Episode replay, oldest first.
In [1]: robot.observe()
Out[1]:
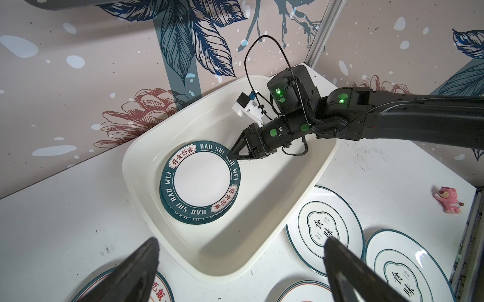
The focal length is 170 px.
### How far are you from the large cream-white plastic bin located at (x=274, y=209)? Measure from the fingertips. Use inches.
The large cream-white plastic bin located at (x=274, y=209) lies roughly 13.0 inches from the fingertips.

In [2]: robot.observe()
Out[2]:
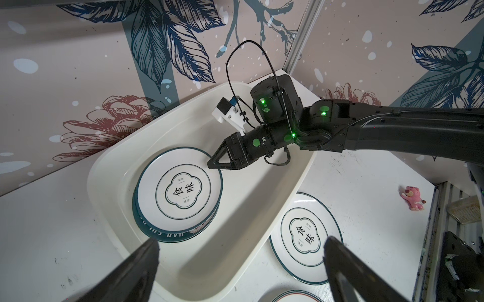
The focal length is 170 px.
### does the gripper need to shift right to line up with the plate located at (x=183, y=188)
No.

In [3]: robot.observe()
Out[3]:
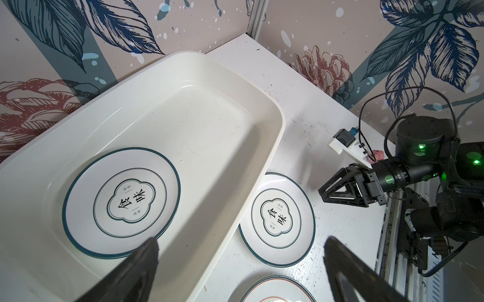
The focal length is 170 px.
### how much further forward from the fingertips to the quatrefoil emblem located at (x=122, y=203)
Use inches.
The forward offset of the quatrefoil emblem located at (x=122, y=203) from the gripper's fingertips along the tool axis is 6.8 inches.

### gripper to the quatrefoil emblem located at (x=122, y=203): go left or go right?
Relative to the gripper, the quatrefoil emblem located at (x=122, y=203) is on the left.

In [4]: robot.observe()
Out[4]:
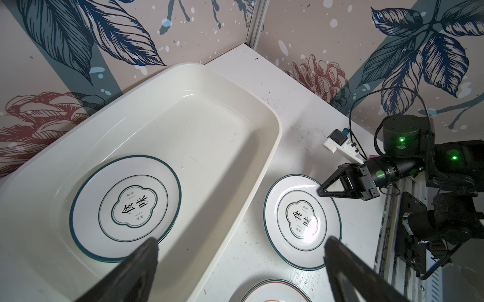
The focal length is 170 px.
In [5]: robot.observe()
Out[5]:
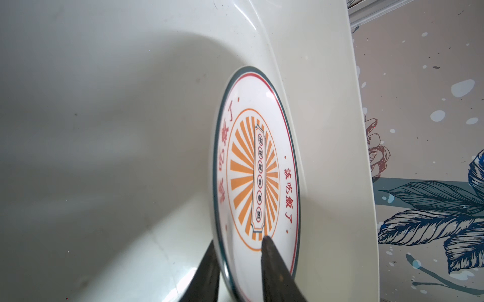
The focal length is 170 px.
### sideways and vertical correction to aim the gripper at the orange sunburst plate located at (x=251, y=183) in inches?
The alignment correction needed for the orange sunburst plate located at (x=251, y=183) in the gripper's frame is 0.4 inches right and 0.3 inches up.

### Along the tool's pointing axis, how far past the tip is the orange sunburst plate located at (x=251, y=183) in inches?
The remaining forward travel before the fingers are even with the orange sunburst plate located at (x=251, y=183) is 1.6 inches.

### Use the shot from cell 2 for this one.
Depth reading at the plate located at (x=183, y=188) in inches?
The plate located at (x=183, y=188) sits 15.3 inches from the camera.

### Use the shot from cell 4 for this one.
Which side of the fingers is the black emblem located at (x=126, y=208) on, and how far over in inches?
For the fingers to line up with the black emblem located at (x=126, y=208), the hand should shift 8.4 inches left.

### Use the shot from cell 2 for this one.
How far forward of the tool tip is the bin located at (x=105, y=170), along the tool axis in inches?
The remaining forward travel before the fingers are even with the bin located at (x=105, y=170) is 8.3 inches.

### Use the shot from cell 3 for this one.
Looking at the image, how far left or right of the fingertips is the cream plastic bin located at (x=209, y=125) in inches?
Compared with the fingertips, the cream plastic bin located at (x=209, y=125) sits off to the side by 3.0 inches left.

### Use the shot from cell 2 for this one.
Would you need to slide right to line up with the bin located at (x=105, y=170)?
No.

